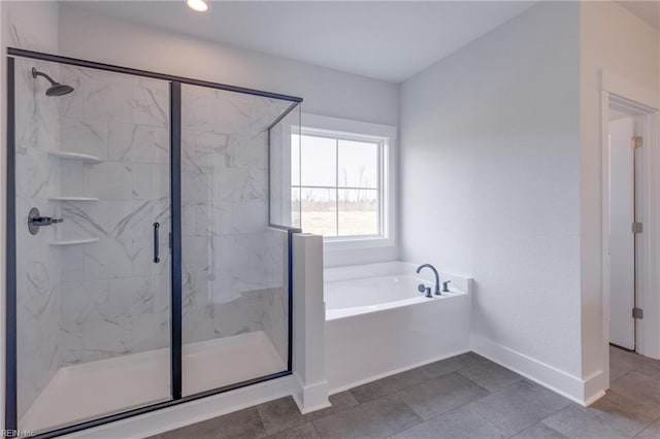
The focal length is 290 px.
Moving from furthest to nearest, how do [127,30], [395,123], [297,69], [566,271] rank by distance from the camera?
[395,123] → [297,69] → [127,30] → [566,271]

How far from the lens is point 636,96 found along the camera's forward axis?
2092mm

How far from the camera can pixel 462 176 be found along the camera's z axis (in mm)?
2613

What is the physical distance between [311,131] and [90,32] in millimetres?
1826

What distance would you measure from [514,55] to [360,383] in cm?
265

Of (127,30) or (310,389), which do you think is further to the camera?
(127,30)

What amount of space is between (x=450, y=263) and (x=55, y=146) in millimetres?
3225

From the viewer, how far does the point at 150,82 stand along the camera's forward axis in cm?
217

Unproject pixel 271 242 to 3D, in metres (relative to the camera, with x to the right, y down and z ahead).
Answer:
(-0.48, 0.19, 2.44)

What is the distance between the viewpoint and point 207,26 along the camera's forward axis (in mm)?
2297

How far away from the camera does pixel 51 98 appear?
6.41ft

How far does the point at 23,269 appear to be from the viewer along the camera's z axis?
1588 millimetres

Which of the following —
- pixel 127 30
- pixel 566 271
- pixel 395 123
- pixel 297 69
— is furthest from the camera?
pixel 395 123

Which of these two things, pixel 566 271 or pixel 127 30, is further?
pixel 127 30

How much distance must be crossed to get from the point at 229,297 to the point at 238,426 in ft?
3.77

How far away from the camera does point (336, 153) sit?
3.16 m

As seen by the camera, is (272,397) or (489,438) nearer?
(489,438)

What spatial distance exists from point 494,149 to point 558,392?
68.7 inches

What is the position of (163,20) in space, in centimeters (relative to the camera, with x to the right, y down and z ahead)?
(-127, -152, 224)

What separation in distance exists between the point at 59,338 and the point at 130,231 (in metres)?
0.85

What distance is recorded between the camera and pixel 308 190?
3.00 meters

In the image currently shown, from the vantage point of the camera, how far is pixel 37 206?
1.77 m

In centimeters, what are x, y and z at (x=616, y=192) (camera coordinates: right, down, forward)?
(248, -24, 255)
